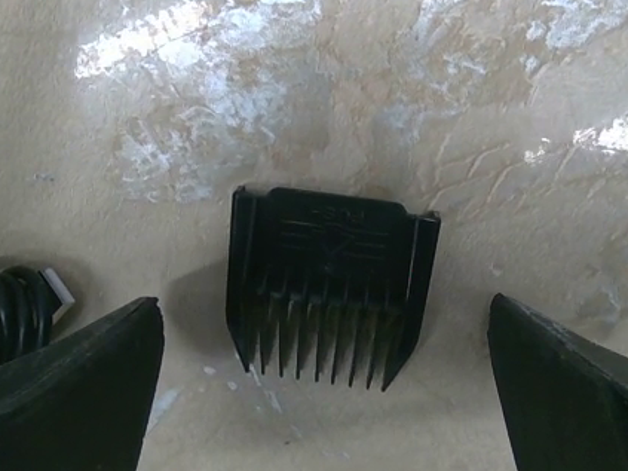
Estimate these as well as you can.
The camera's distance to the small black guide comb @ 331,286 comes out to fourteen centimetres.
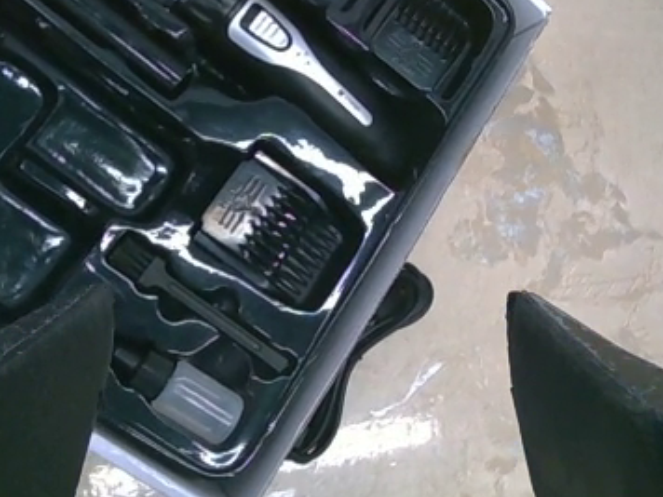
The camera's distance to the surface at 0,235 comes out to twenty-nine centimetres.
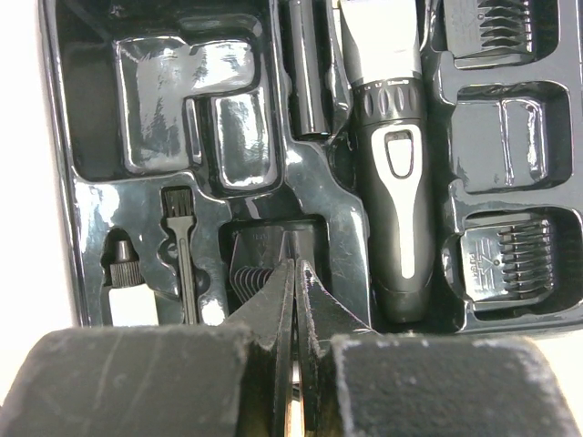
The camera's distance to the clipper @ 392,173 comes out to seventeen centimetres.
